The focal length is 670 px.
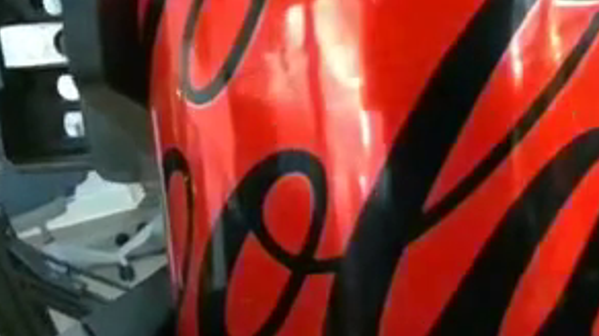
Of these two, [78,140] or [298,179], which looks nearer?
[298,179]

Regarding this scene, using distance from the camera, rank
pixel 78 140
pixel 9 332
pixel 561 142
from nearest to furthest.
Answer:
pixel 561 142 < pixel 78 140 < pixel 9 332

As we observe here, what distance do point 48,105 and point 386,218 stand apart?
116 mm

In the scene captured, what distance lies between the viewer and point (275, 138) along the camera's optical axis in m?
0.068

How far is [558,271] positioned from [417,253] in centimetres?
1.4

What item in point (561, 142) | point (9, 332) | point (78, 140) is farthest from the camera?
point (9, 332)

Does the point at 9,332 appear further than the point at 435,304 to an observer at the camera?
Yes

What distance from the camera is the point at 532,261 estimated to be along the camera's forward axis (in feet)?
0.206

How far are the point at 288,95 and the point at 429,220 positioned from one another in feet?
0.062

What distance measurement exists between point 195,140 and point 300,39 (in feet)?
0.055

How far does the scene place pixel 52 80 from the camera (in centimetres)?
15.9

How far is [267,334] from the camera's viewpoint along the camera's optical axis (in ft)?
0.228

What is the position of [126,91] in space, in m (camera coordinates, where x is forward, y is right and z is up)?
(0.088, -0.022, 0.010)

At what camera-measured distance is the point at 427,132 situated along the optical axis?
6.3 centimetres

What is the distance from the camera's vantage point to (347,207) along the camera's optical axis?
66 millimetres

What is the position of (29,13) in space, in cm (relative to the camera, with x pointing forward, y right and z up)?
(15.3, -5.8, 3.4)

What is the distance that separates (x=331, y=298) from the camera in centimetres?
6.6

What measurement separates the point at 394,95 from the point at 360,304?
0.068 feet

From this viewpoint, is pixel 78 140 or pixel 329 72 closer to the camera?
pixel 329 72

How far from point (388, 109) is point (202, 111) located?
2.1cm

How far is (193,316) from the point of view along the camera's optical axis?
0.248 ft

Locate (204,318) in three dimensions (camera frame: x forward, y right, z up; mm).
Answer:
(74, -10, -16)

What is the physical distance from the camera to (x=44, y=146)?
15.9 centimetres
